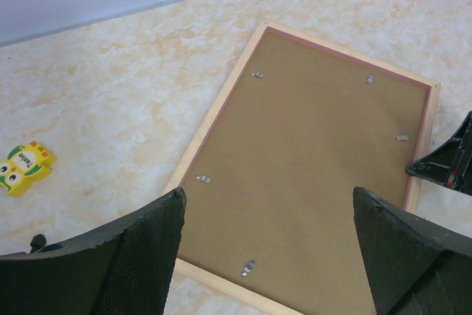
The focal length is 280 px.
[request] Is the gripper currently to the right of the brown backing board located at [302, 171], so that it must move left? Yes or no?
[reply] No
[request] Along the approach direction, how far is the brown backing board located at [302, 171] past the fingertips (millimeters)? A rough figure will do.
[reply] 179 mm
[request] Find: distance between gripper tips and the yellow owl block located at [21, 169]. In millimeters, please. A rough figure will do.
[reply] 413 mm
